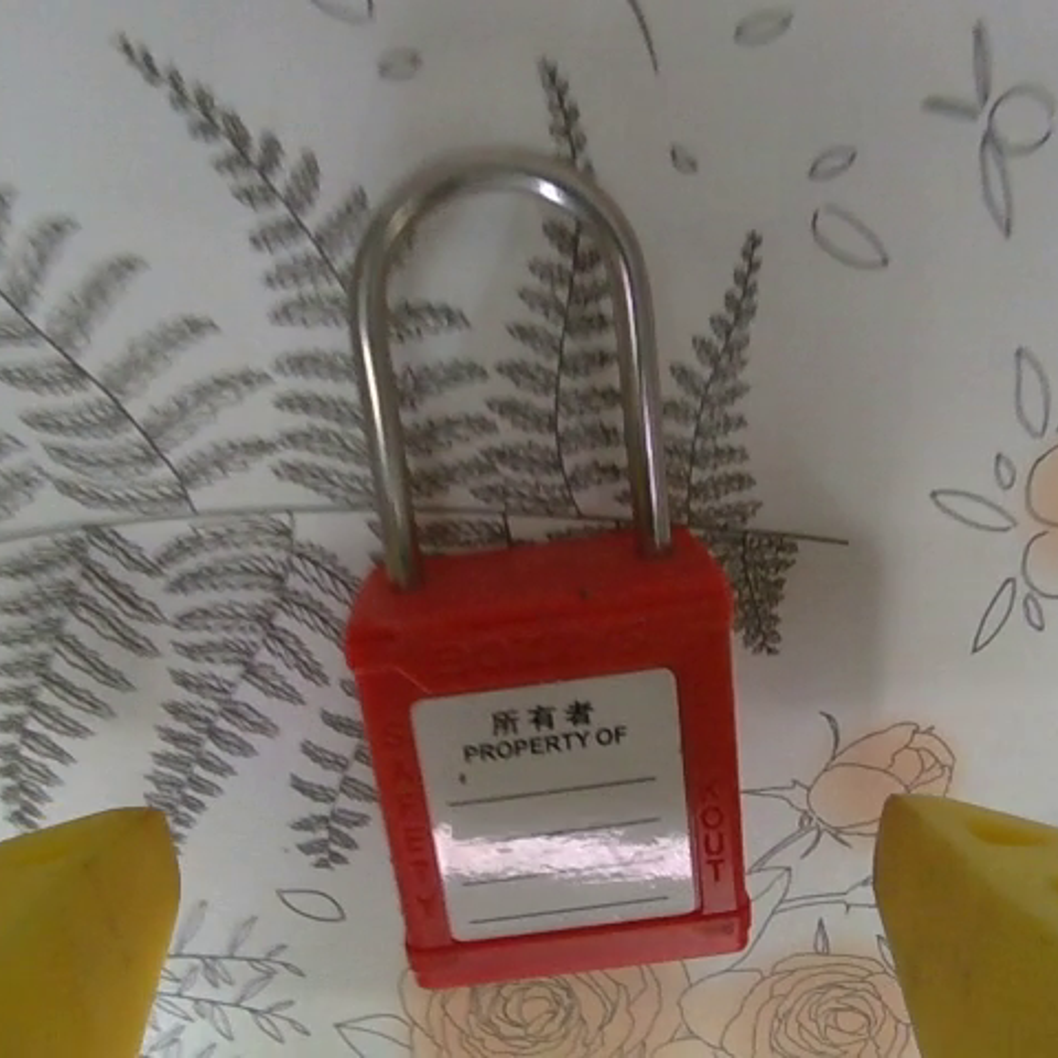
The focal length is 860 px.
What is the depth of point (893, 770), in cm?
11.2
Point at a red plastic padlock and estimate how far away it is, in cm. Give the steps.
Location: (552, 748)
Edge pixels: (485, 153), (577, 970)
Apparent size = √((577 − 485)² + (970 − 153)²) = 822 px
Actual size ≈ 9.2 cm
Depth = focal length × actual size ÷ apparent size = 860 × 9.2 ÷ 822 = 9.6 cm
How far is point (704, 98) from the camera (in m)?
0.090
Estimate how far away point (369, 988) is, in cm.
12.0
